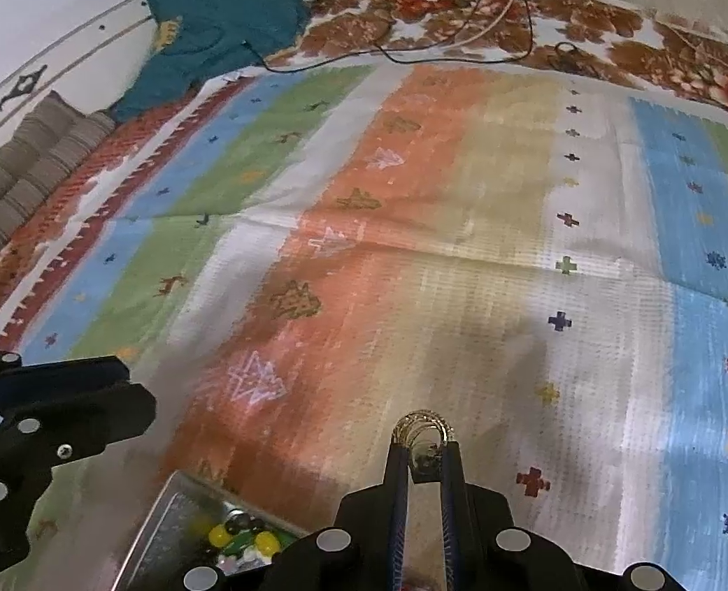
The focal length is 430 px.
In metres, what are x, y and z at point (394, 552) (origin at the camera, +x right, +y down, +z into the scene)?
(0.005, 0.050, 0.074)

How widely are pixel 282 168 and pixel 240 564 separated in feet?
1.26

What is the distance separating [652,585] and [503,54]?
2.393 ft

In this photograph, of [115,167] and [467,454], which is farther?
[115,167]

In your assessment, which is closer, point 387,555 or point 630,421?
point 387,555

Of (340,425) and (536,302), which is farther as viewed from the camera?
(536,302)

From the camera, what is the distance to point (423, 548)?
0.20m

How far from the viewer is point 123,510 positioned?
229mm

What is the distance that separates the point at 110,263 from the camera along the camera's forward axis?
1.382 ft

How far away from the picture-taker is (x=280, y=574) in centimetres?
6.5

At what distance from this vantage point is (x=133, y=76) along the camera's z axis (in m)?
0.88

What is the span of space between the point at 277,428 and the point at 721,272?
0.37 m

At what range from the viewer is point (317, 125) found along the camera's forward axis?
0.51m

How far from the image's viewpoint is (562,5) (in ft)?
2.15

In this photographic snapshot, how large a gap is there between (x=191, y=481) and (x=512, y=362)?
20.1 cm

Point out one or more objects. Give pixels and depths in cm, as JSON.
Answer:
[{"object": "tray", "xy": [166, 529], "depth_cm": 17.8}]

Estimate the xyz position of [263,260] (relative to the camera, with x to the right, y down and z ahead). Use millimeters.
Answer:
(-86, -31, 360)

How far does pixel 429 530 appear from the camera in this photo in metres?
0.20
